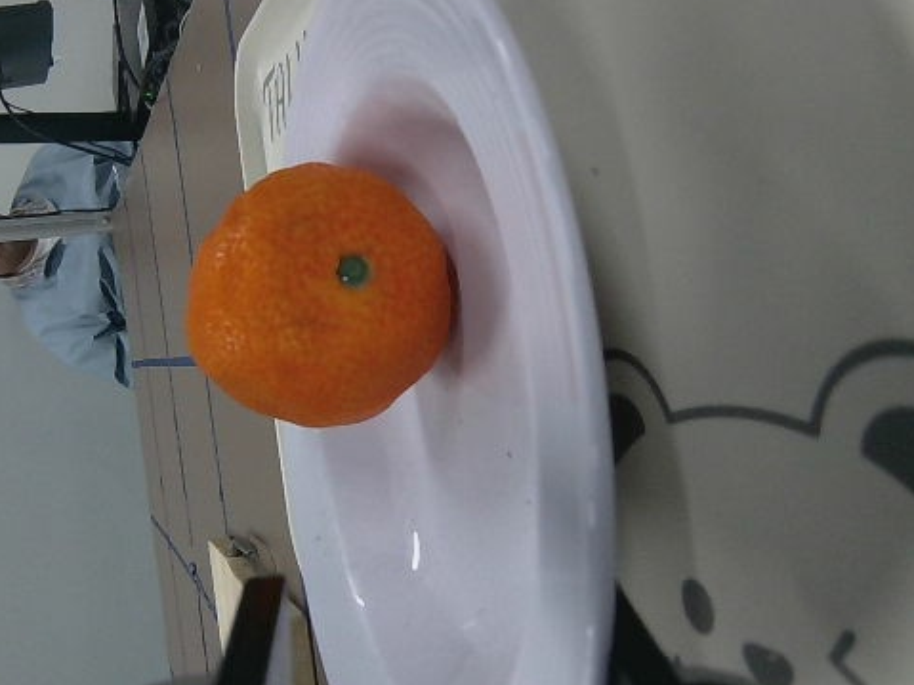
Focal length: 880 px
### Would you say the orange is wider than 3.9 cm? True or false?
true

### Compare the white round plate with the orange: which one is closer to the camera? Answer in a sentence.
The orange sits closer.

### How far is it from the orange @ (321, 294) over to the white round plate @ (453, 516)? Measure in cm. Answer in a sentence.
The distance is about 8.2 cm.

